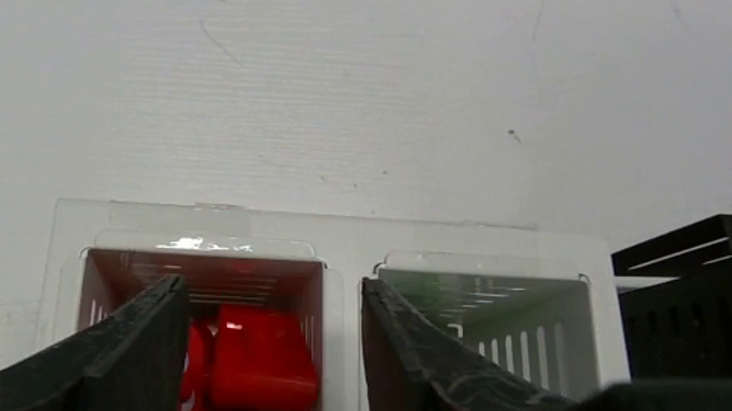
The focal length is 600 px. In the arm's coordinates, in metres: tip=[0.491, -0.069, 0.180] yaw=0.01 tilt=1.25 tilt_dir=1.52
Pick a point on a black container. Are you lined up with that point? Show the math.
Black container: pixel (714, 321)
Spot straight below the gripper: (248, 336)
Error right in the picture: about 0.177 m
Error up in the picture: about 0.008 m
Picture right, in the arm's axes = (cos(yaw), sin(yaw)) = (cos(0.01), sin(0.01)) = (1.000, 0.010)
Picture up, in the arm's axes = (-sin(yaw), cos(yaw)) = (-0.010, 1.000)
Move = error right * picture right + error up * picture up = 0.177 * (1.000, 0.010) + 0.008 * (-0.010, 1.000) = (0.177, 0.010) m
Goal = tip + move = (0.491, -0.069) + (0.177, 0.010) = (0.668, -0.059) m
Distance to move = sqrt(0.177^2 + 0.010^2) = 0.177 m
Lined up (within 0.02 m)? 0.177 >= 0.02, so no
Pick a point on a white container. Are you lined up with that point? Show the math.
White container: pixel (525, 295)
Spot straight below the gripper: (248, 336)
Error right in the picture: about 0.102 m
Error up in the picture: about 0.016 m
Picture right, in the arm's axes = (cos(yaw), sin(yaw)) = (cos(0.01), sin(0.01)) = (1.000, 0.010)
Picture up, in the arm's axes = (-sin(yaw), cos(yaw)) = (-0.010, 1.000)
Move = error right * picture right + error up * picture up = 0.102 * (1.000, 0.010) + 0.016 * (-0.010, 1.000) = (0.102, 0.017) m
Goal = tip + move = (0.491, -0.069) + (0.102, 0.017) = (0.593, -0.052) m
Distance to move = sqrt(0.102^2 + 0.017^2) = 0.103 m
Lined up (within 0.02 m)? 0.103 >= 0.02, so no
